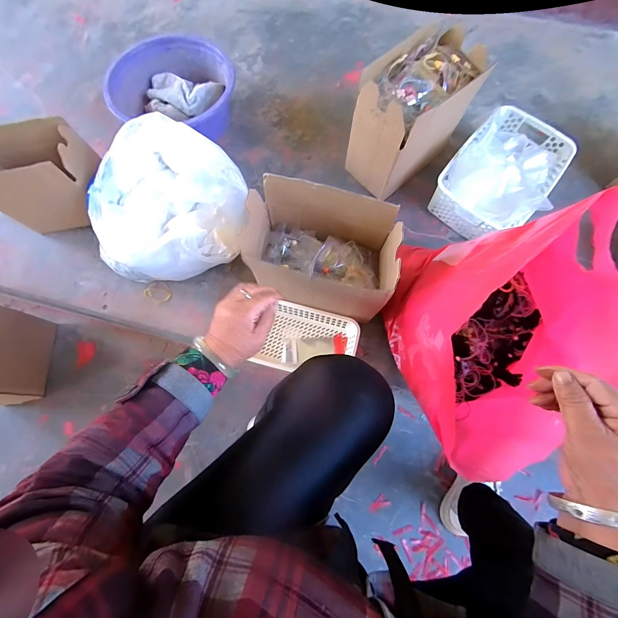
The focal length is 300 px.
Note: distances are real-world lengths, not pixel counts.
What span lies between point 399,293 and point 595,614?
0.448 m

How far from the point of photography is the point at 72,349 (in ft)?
2.681

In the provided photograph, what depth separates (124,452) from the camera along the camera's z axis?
29.7 centimetres

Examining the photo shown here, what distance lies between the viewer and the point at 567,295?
442 millimetres

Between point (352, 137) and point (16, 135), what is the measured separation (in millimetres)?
650

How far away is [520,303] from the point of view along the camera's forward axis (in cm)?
53.1

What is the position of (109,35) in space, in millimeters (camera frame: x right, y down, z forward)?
(-585, -805, 876)

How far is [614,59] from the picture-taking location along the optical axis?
34.57 inches

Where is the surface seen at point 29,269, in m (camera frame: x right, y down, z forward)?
(-0.635, -0.089, 0.678)

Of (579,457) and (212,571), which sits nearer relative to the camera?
(212,571)

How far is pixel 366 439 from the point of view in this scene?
1.185ft

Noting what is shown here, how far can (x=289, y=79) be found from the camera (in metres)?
0.825

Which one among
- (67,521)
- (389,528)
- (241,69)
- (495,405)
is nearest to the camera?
(67,521)

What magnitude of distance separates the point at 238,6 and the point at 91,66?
1.560ft

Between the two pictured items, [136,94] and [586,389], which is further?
[136,94]

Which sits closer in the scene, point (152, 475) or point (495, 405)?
point (152, 475)

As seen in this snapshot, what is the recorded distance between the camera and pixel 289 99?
808 mm

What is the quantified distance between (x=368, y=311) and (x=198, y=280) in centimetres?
37.6

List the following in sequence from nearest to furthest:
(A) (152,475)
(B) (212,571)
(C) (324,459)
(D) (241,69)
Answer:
(B) (212,571), (A) (152,475), (C) (324,459), (D) (241,69)

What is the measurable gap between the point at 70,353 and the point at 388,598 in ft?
2.991

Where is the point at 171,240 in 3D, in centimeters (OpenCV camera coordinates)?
(-24.5, -12.2, 52.9)

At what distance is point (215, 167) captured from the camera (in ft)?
2.007

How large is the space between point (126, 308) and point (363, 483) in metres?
0.678
